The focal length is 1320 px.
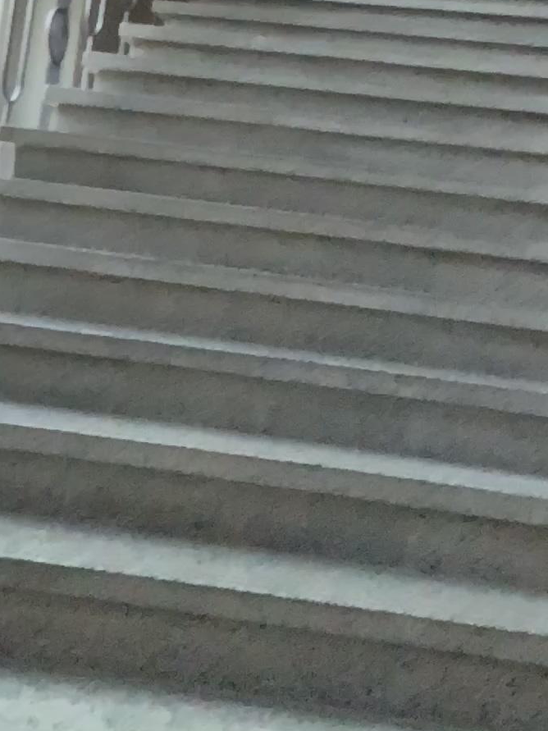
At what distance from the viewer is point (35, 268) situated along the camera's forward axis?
305cm

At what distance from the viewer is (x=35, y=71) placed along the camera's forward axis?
3.92 m

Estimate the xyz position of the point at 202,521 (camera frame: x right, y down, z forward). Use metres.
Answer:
(-0.12, 0.27, 2.36)

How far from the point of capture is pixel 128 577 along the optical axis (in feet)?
6.86

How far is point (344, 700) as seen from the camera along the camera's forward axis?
2030 mm

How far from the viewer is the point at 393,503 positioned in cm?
235

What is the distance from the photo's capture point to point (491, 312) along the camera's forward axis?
2986 millimetres

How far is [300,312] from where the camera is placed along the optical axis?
9.69 feet

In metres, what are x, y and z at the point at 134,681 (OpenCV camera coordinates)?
(-0.21, 0.47, 2.04)

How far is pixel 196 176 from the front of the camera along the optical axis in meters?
3.53

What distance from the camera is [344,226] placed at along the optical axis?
333 cm

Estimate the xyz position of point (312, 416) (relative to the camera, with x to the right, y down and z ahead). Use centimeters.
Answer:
(8, 10, 261)
